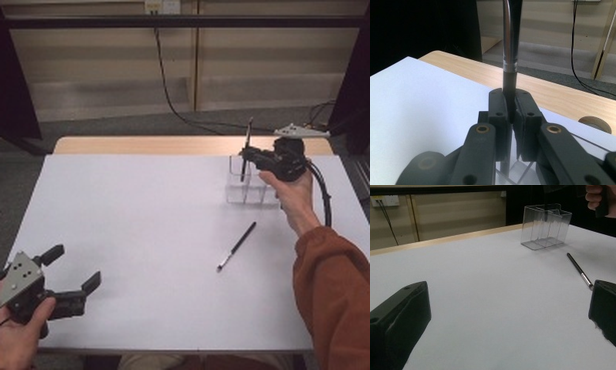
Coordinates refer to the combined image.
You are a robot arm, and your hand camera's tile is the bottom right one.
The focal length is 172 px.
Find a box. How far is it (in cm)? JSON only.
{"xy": [546, 226], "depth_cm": 43.2}
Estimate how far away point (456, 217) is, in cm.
159.8
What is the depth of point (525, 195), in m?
1.312
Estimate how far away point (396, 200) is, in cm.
125.1
